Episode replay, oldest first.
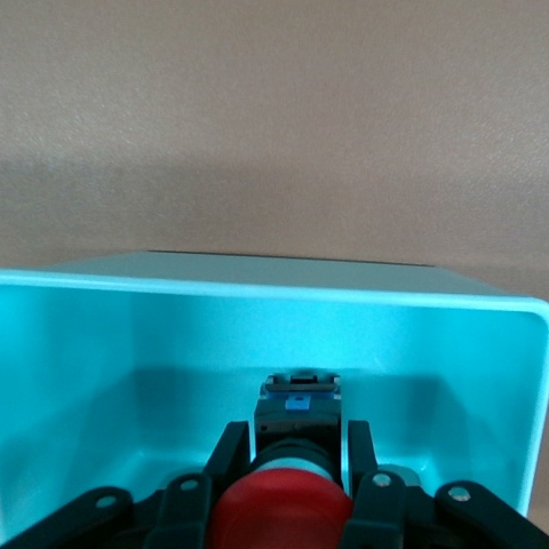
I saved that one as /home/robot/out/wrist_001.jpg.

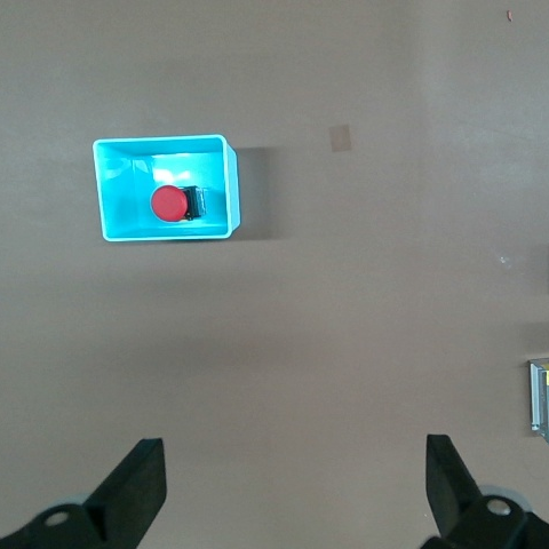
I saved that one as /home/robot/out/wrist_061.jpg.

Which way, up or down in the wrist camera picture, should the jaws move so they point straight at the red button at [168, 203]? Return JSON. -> {"answer": "up"}
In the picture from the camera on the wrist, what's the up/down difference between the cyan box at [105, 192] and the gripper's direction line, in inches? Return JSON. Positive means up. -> {"up_in": 5.1}
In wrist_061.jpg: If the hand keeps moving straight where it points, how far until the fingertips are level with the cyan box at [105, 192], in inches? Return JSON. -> {"answer_in": 13.1}
